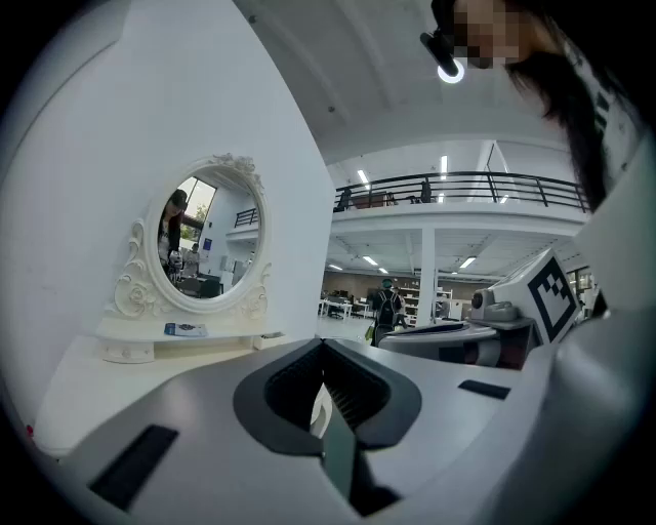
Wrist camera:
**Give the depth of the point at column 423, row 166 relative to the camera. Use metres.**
around 3.760 m

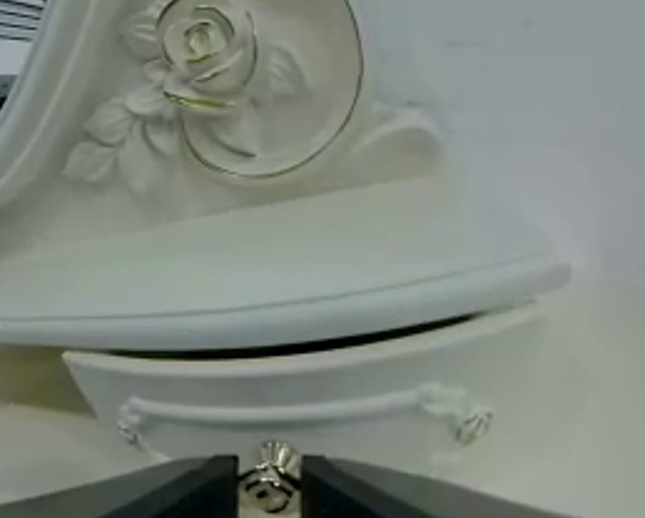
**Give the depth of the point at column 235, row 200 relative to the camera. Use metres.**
around 0.228 m

